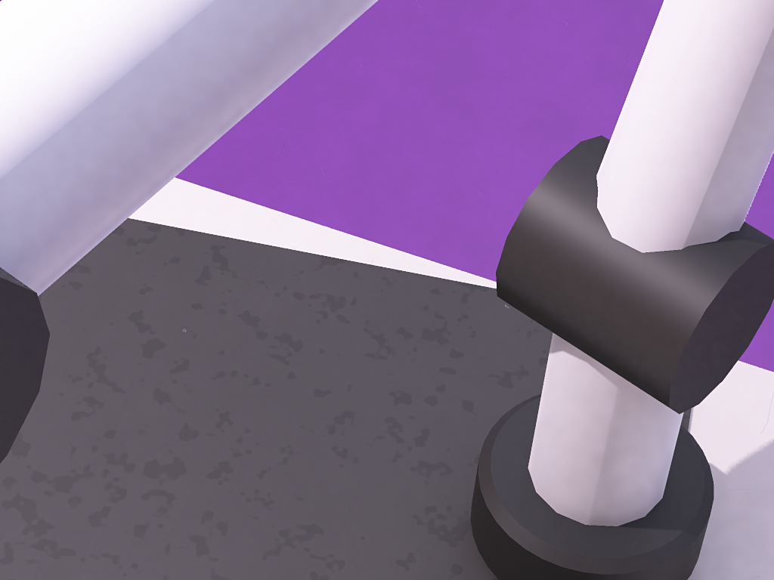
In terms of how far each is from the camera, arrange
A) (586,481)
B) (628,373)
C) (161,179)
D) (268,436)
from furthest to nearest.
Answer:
(268,436) → (586,481) → (628,373) → (161,179)

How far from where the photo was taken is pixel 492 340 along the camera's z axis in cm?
101.6

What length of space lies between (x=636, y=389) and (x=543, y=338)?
0.160 meters

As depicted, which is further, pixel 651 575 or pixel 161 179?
pixel 651 575

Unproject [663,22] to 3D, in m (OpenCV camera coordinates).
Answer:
(0.084, -0.082, 0.803)

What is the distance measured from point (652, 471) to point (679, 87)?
160 millimetres

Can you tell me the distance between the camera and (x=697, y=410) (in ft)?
3.286

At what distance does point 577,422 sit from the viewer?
880 millimetres

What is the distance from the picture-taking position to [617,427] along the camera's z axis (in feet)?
2.871

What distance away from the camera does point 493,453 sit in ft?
3.061

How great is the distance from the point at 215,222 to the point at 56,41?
545 mm

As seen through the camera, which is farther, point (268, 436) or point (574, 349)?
point (268, 436)

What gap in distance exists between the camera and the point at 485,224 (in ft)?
7.021

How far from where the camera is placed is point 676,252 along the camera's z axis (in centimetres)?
82.1

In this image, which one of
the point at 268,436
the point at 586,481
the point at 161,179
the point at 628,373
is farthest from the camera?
the point at 268,436

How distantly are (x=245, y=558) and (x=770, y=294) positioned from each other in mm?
214

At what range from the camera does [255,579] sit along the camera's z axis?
0.931 meters

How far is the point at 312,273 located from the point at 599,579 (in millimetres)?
193

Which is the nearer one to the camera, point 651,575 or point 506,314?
point 651,575

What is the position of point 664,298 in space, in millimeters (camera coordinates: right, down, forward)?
(86, 3, 818)

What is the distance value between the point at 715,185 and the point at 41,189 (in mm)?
355

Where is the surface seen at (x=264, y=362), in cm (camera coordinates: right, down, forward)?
(-4.7, 2.7, 100.0)

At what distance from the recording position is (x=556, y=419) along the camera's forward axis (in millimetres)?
889
